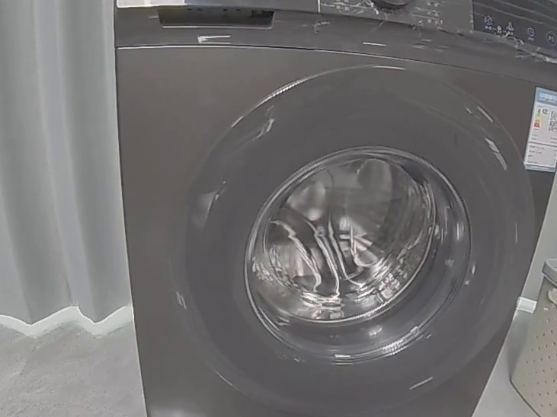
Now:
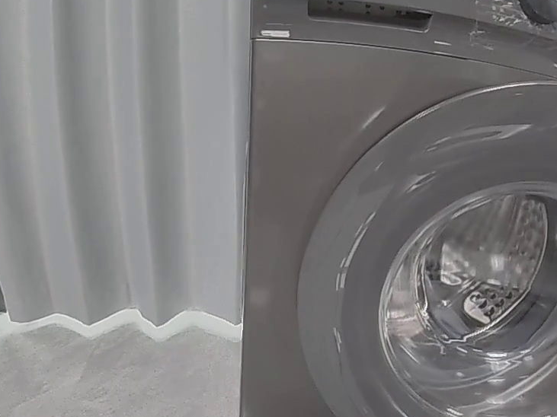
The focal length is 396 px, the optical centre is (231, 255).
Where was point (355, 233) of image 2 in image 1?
[214, 214]
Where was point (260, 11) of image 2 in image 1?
[119, 23]
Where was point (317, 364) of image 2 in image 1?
[199, 338]
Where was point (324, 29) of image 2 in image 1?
[177, 34]
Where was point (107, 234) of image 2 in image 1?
[43, 234]
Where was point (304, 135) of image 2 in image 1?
[164, 129]
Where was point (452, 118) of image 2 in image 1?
[296, 104]
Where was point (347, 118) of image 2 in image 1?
[201, 111]
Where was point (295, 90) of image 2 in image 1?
[153, 90]
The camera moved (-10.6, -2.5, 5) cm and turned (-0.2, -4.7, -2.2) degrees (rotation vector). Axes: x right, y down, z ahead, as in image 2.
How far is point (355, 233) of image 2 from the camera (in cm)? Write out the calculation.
In image 1: (214, 214)
Lens distortion: small
With the camera's turn undone = (214, 214) rotated by (0.2, 4.7, 2.2) degrees = (248, 213)
Shift in x = 248 - 355 = -107 px
Pixels from centre = 248 - 231 = 17 px
Depth = (focal length · move right - pixels from centre · move ahead) / shift = (396 · (-10.6) - 17 · 5) / (-107) = (-4197.6 - 85) / (-107) = -4282.6 / (-107) = 40.0 cm
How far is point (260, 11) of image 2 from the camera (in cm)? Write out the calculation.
In image 1: (119, 23)
Lens distortion: too large to triangulate
Estimated depth ≈ 33.2 cm
